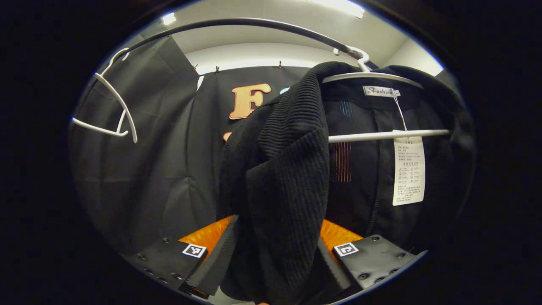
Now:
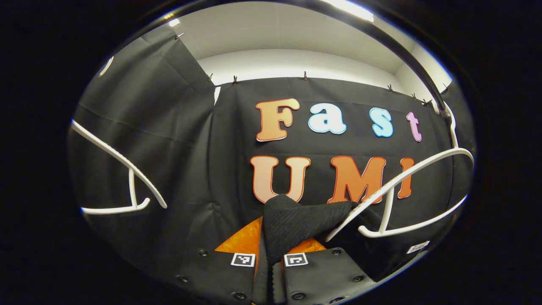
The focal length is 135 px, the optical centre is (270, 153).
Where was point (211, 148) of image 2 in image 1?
[190, 127]
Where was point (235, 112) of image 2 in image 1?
[214, 97]
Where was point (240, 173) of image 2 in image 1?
[215, 148]
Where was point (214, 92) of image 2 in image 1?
[198, 80]
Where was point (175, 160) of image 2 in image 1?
[158, 136]
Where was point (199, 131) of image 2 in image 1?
[181, 113]
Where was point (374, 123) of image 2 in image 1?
hidden
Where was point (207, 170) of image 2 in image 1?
[185, 147]
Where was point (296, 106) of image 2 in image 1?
[267, 89]
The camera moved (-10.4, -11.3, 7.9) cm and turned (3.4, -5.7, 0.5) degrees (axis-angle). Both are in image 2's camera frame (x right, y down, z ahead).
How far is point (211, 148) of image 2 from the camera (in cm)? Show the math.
Match in image 1: (190, 127)
Lens distortion: too large to triangulate
Estimated depth: about 82.2 cm
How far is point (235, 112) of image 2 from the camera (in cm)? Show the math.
Match in image 1: (214, 97)
Lens distortion: too large to triangulate
Estimated depth: about 88.3 cm
